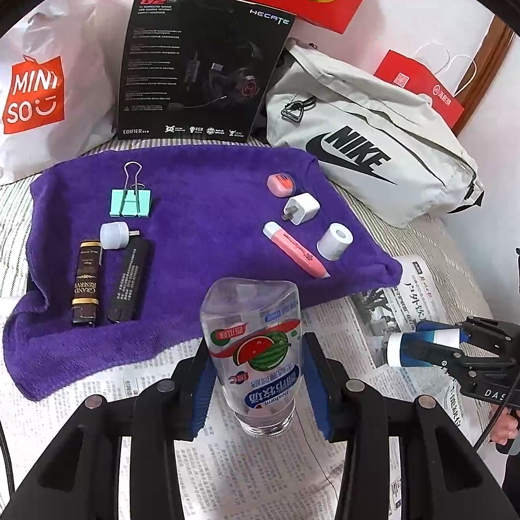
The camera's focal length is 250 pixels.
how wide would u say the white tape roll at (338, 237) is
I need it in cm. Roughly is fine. approximately 3 cm
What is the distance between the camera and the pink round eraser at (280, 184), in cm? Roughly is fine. approximately 29 cm
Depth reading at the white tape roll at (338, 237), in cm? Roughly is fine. approximately 24 cm
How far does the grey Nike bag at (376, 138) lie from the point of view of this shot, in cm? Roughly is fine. approximately 29 cm
